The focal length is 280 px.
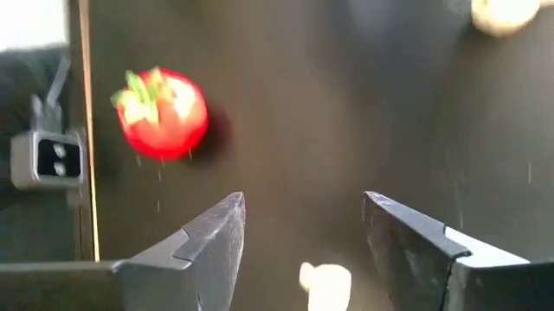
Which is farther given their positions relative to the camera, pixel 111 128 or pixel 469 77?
pixel 111 128

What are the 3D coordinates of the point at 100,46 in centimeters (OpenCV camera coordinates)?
(-20.3, -12.3, 31.1)

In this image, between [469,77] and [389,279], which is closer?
[389,279]

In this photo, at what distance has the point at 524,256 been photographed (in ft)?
0.667

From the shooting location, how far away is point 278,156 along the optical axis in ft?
0.823

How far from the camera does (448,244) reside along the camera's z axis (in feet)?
0.213

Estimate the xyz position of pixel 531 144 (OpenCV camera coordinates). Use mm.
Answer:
(190, -9, 213)

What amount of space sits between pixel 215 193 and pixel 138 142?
0.255 feet

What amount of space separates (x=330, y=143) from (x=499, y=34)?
0.165 metres

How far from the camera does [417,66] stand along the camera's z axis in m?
0.239

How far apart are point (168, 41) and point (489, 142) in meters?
0.312

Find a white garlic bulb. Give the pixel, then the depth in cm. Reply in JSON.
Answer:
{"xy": [325, 285], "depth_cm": 20.8}

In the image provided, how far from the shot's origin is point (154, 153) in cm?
22.6

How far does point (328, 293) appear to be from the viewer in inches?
8.04

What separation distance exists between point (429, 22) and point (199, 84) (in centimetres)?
21.8

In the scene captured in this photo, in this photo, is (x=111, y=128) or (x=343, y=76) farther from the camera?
(x=111, y=128)

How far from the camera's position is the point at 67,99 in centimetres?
30.3

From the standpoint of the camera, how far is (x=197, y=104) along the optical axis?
23.0 cm
